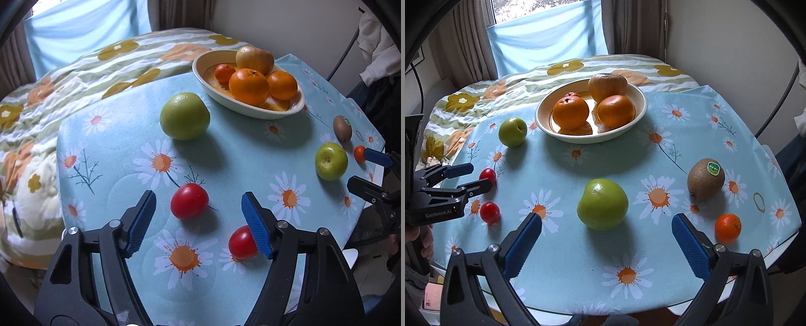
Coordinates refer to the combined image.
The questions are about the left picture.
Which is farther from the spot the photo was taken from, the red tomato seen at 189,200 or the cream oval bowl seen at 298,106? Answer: cream oval bowl
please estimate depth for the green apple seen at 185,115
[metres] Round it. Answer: 0.15
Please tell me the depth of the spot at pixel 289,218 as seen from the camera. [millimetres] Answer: 143
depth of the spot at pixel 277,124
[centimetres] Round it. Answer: 21
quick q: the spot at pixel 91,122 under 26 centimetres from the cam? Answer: yes
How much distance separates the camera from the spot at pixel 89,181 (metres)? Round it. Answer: 0.15
